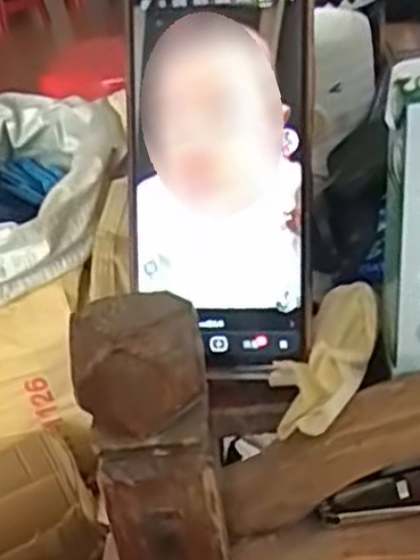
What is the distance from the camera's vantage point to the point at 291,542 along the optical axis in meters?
0.32

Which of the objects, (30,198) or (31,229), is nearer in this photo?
(31,229)

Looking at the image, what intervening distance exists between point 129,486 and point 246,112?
0.16m

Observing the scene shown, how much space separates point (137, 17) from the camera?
34.3 centimetres

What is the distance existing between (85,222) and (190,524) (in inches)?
28.39

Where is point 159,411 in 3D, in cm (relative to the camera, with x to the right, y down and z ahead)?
(-1.8, 4.6, 26.9)

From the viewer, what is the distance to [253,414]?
12.82 inches

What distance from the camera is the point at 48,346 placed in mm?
1022

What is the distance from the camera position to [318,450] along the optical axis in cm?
29.7

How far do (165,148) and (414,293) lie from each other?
4.78 inches

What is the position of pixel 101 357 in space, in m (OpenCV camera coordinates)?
(-0.036, 0.026, 0.261)

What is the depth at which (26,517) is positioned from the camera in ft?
3.59

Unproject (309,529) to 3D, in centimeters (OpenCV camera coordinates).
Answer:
(4.3, 10.7, 32.4)

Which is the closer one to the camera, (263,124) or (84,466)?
(263,124)

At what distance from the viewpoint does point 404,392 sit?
0.29 meters

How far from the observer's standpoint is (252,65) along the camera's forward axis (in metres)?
0.33

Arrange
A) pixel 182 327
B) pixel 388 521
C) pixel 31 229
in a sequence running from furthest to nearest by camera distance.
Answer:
pixel 31 229 > pixel 388 521 > pixel 182 327

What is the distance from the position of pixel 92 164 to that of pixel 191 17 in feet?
2.36

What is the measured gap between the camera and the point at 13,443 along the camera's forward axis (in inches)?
41.84

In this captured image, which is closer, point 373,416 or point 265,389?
point 373,416

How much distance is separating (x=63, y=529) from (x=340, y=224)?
713mm

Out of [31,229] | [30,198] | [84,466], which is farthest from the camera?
[30,198]
